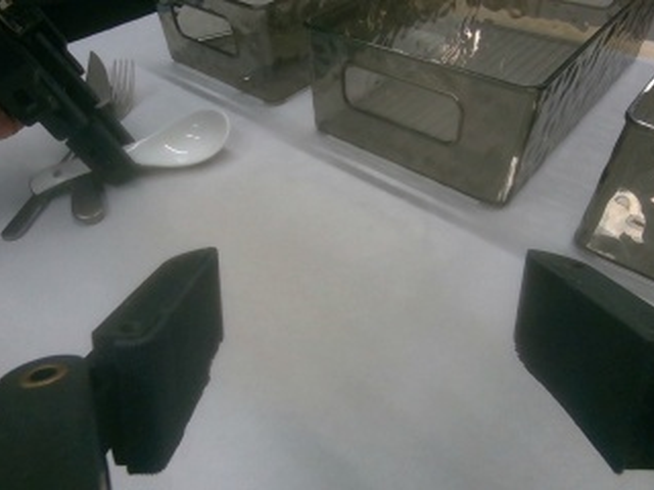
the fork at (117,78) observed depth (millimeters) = 400
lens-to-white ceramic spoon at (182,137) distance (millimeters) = 320
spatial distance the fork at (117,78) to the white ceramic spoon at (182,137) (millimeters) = 139
